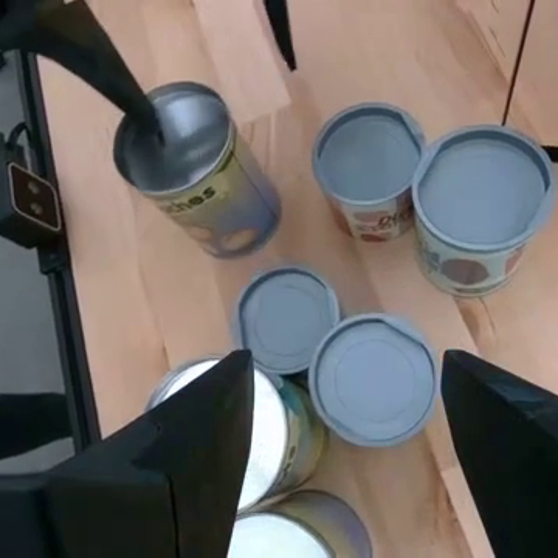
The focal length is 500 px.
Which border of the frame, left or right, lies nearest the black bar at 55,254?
Left
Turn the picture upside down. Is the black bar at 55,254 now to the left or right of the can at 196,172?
Right
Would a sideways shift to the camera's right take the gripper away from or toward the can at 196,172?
Away from
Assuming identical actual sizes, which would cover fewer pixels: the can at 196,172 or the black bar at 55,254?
The black bar
